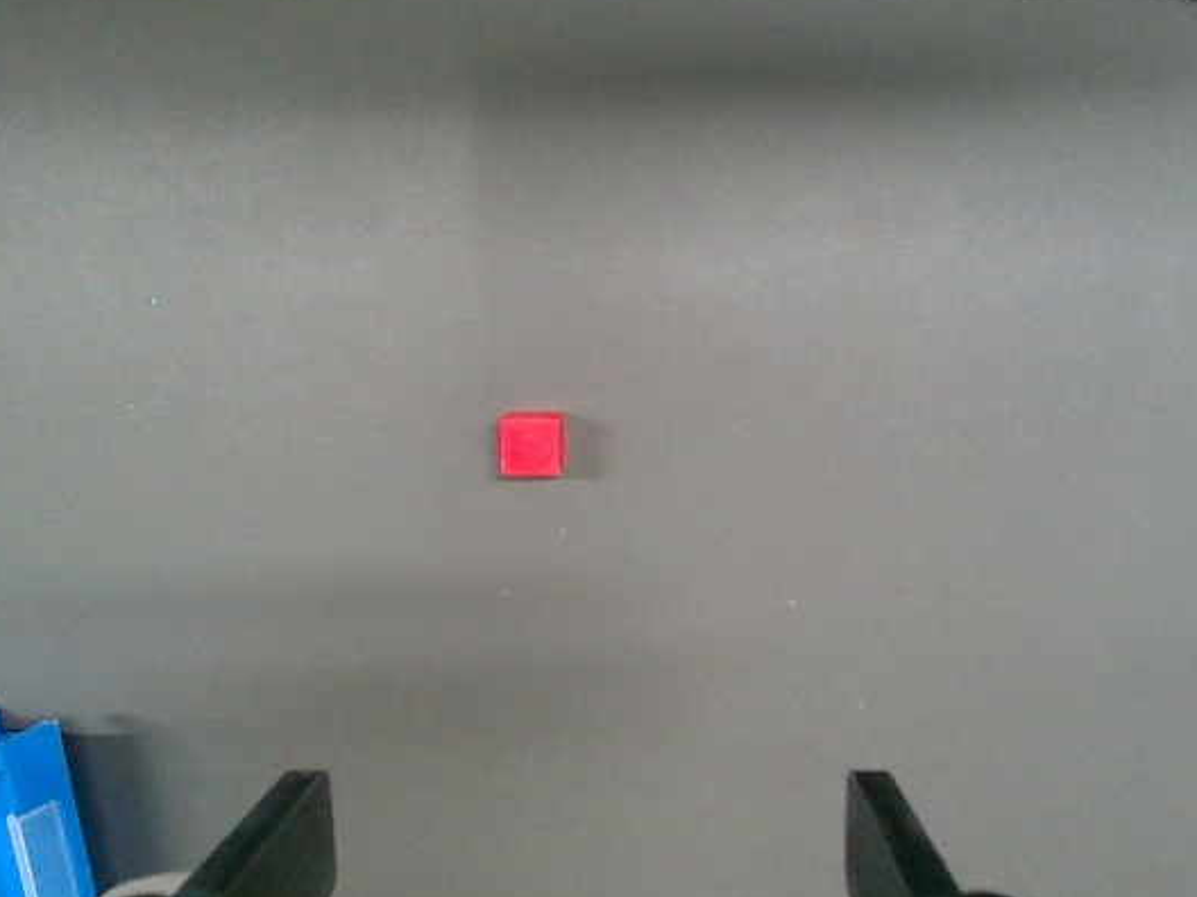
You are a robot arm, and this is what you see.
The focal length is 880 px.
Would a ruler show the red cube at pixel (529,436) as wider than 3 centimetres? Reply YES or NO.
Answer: YES
